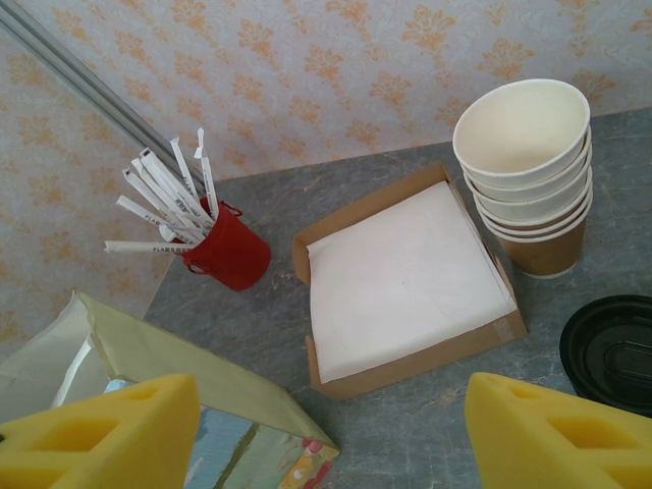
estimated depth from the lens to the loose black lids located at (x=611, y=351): 29.4 centimeters
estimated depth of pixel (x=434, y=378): 39.2 centimeters
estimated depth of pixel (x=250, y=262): 57.9 centimeters
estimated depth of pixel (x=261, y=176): 75.3 centimeters
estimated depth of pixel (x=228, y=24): 51.7 centimeters
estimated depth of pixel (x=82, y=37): 61.8 centimeters
